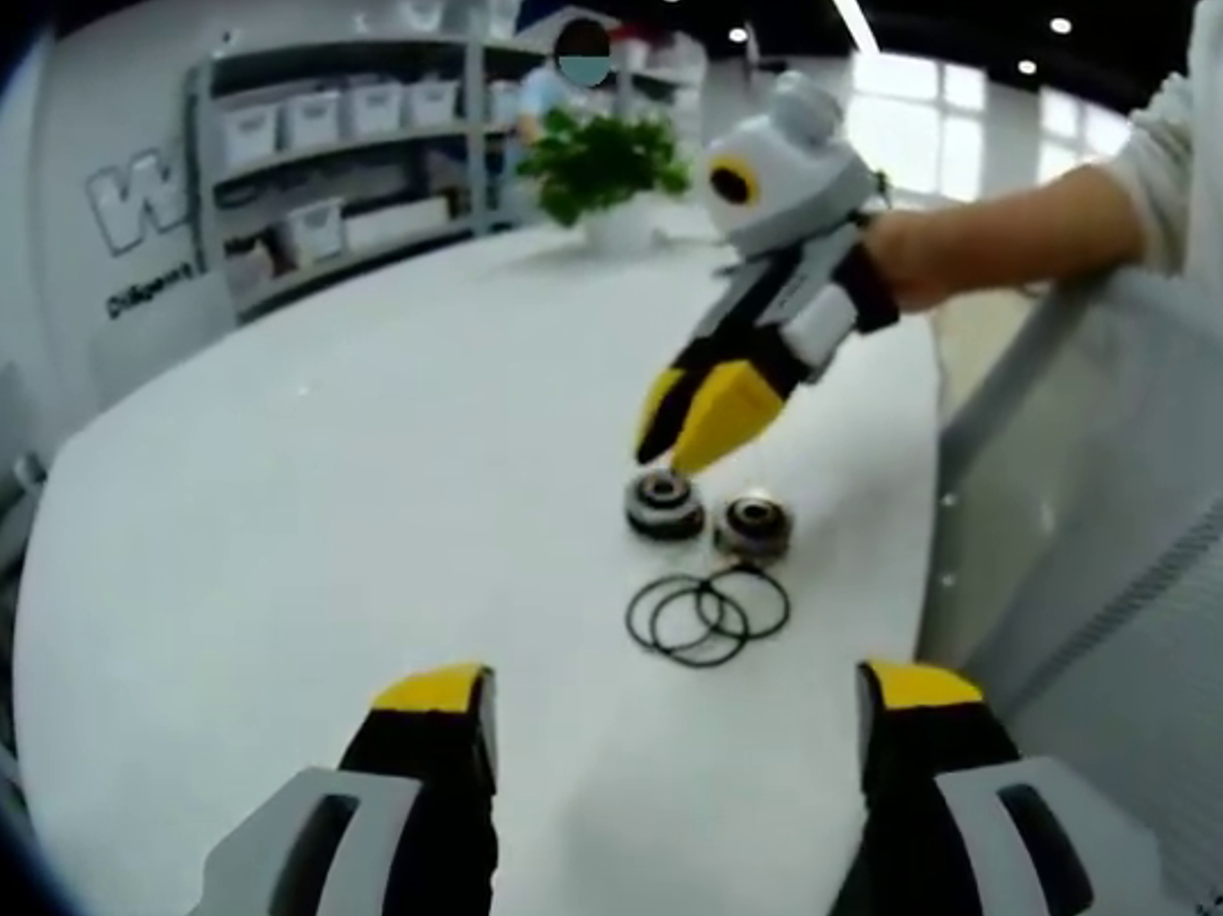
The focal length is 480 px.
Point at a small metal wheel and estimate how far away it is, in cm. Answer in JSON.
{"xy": [662, 505], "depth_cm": 24.9}
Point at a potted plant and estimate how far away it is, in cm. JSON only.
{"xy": [596, 169], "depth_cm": 77.2}
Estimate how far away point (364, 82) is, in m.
1.69
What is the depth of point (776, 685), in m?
0.18
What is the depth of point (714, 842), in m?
0.12
